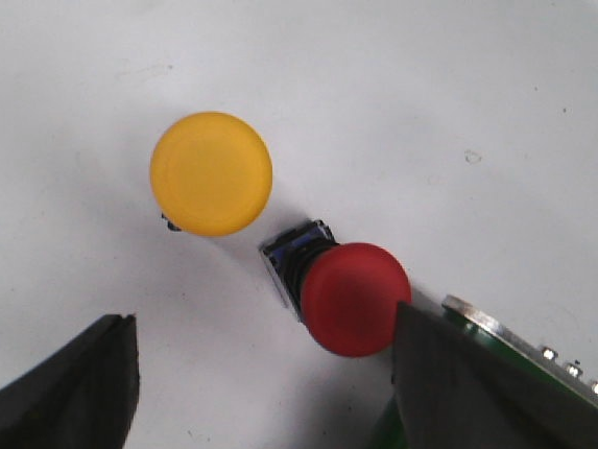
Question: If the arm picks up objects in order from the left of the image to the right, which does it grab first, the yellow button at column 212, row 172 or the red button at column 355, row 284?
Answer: The yellow button.

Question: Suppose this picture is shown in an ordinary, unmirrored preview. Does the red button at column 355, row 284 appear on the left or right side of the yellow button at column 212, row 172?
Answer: Right.

